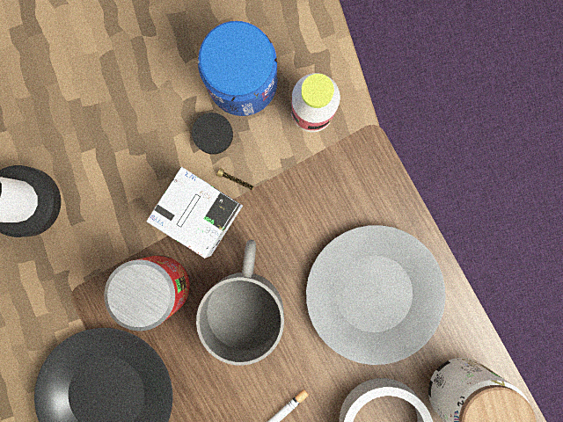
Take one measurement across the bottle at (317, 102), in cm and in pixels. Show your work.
Actual span ≈ 4.6 cm
Opposite edges: (291, 102), (339, 102)
Span in the image = 339 − 291 = 48 px
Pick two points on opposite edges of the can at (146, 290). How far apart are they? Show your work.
Actual span ≈ 6.3 cm
Opposite edges: (139, 259), (155, 326)
Span in the image = √((155 − 139)² + (326 − 259)²) = 69 px
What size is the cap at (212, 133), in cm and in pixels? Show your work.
Actual span ≈ 4.5 cm
Opposite edges: (197, 118), (227, 148)
Span in the image = √((227 − 197)² + (148 − 118)²) = 42 px
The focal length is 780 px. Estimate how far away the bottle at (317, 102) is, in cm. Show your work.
Depth = focal length × actual span ÷ span in the image = 780 × 4.6 ÷ 48 = 74.7 cm
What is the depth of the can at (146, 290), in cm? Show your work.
Depth = focal length × actual span ÷ span in the image = 780 × 6.3 ÷ 69 = 71.2 cm
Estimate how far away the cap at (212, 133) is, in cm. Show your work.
Depth = focal length × actual span ÷ span in the image = 780 × 4.5 ÷ 42 = 83.6 cm
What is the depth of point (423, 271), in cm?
82.9
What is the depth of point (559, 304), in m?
1.641
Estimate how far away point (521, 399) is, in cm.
69.0
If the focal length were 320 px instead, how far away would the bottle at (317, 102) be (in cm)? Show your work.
Depth = focal length × actual span ÷ span in the image = 320 × 4.6 ÷ 48 = 30.7 cm
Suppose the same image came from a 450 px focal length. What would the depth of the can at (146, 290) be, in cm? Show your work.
Depth = focal length × actual span ÷ span in the image = 450 × 6.3 ÷ 69 = 41.1 cm
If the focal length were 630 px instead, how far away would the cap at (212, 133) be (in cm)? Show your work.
Depth = focal length × actual span ÷ span in the image = 630 × 4.5 ÷ 42 = 67.5 cm
